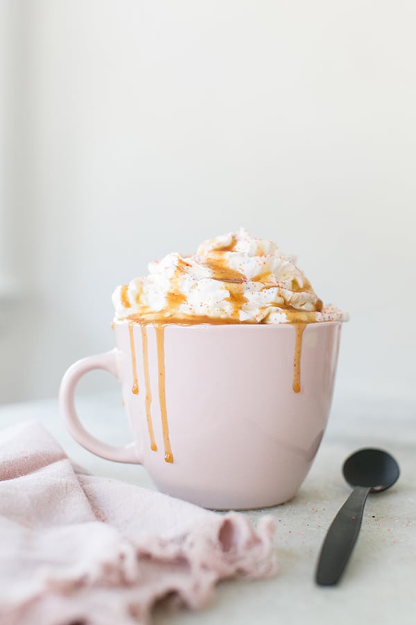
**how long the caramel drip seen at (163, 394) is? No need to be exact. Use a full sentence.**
Judging from the image, the caramel drip seen at (163, 394) is about 65 mm long.

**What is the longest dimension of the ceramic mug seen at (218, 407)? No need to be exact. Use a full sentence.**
Based on the photo, the length of the ceramic mug seen at (218, 407) is estimated at 128 mm.

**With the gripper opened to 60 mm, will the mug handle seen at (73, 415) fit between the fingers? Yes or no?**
yes

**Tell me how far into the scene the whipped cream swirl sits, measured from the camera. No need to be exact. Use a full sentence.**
The z-distance from the camera to the whipped cream swirl is 472 mm.

